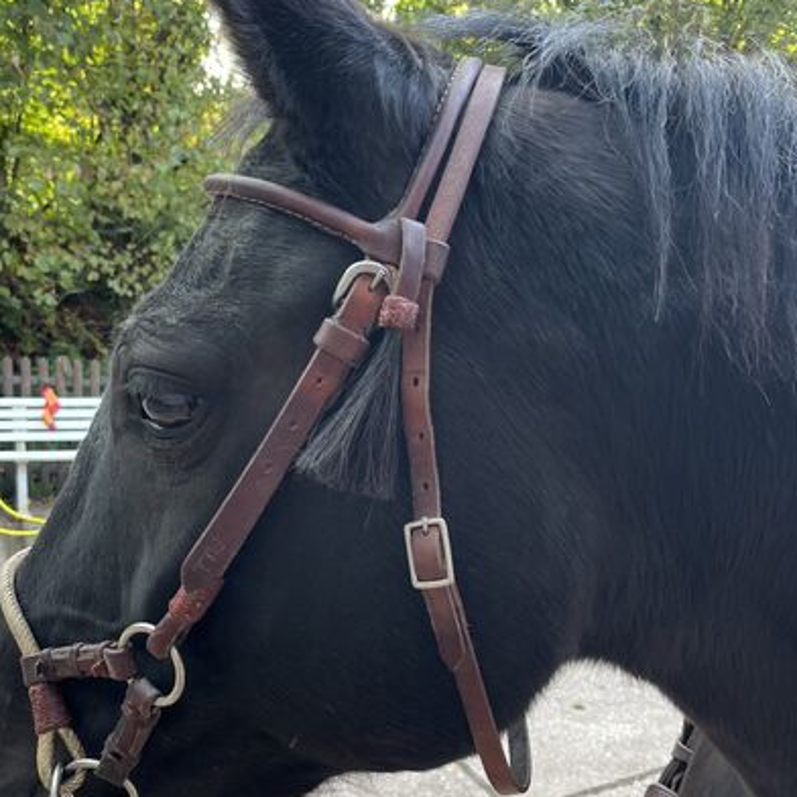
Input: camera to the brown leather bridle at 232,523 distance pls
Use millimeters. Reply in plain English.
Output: Along the camera's viewing axis, the brown leather bridle at 232,523 is 747 millimeters out.
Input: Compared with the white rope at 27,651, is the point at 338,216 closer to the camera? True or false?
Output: True.
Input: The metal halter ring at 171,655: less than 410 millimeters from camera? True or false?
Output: False.
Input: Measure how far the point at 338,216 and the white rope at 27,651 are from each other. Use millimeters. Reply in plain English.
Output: The estimated distance from the white rope at 27,651 to the point at 338,216 is 334 millimeters.
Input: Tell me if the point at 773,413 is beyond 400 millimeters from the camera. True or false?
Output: True.
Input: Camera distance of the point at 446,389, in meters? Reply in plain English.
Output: Along the camera's viewing axis, the point at 446,389 is 0.734 meters out.
